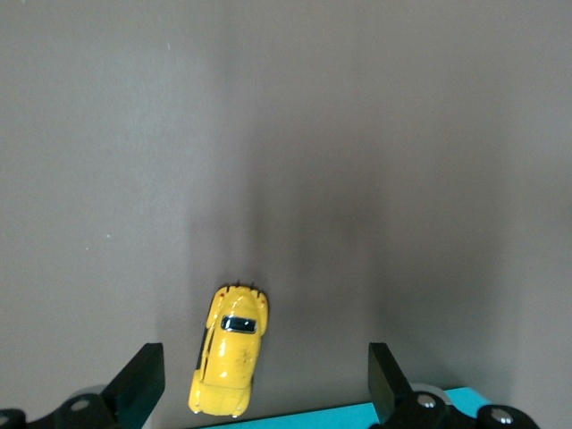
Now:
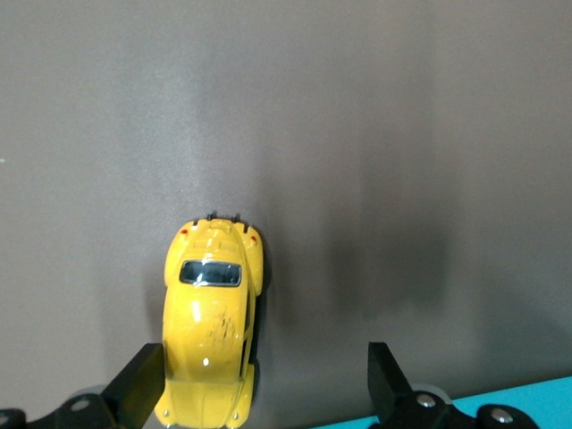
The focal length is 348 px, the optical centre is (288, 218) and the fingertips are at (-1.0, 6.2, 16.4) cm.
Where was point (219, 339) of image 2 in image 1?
[241, 363]
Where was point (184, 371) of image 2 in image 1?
[215, 381]
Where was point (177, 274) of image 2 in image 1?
[218, 323]
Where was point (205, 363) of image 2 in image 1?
[229, 377]
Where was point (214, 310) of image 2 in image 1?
[239, 346]
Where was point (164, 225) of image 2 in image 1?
[206, 285]
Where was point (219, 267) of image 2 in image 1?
[243, 320]
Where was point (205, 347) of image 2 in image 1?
[232, 368]
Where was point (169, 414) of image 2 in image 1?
[199, 405]
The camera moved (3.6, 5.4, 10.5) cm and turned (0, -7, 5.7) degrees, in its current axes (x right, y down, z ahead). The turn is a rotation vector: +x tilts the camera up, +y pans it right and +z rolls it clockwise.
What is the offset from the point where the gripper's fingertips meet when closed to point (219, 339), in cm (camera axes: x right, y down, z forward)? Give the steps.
Match in image 1: (241, 363)
Lens distortion: small
With the camera's turn undone = (241, 363) rotated by (0, 7, -5.7) degrees = (298, 364)
Shift in x = 298 - 219 = 79 px
Pixels from centre = 298 - 288 = 10 px
Depth = (focal length * move right - pixels from centre * move ahead) / shift = (348 * 3.6 - 10 * 10.5) / 79 = (1252.8 - 105) / 79 = 1147.8 / 79 = 14.5 cm
Right of the camera = (x - centre x) * depth / focal length = (219 - 288) * 14.5 / 348 = -2.9 cm
Down from the camera = (y - centre y) * depth / focal length = (339 - 218) * 14.5 / 348 = 5.0 cm
From the fingertips = (right, down, depth) - fingertips = (-2.9, 5.0, 14.5) - (-1.0, 6.2, 16.4) = (-1.9, -1.2, -1.9) cm
Between the fingers? maybe
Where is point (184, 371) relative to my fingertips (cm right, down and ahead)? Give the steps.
Match in image 1: (215, 381)
Lens distortion: small
With the camera's turn undone = (215, 381) rotated by (0, 7, -5.7) degrees = (275, 383)
Shift in x = 275 - 184 = 91 px
Pixels from centre = 275 - 288 = -13 px
Depth = (focal length * move right - pixels from centre * move ahead) / shift = (348 * 3.6 - (-13) * 10.5) / 91 = (1252.8 - (-136.5)) / 91 = 1389.3 / 91 = 15.3 cm
Right of the camera = (x - centre x) * depth / focal length = (184 - 288) * 15.3 / 348 = -4.6 cm
Down from the camera = (y - centre y) * depth / focal length = (371 - 218) * 15.3 / 348 = 6.7 cm
From the fingertips = (right, down, depth) - fingertips = (-4.6, 6.7, 15.3) - (-1.0, 6.2, 16.4) = (-3.6, 0.5, -1.1) cm
Between the fingers? maybe
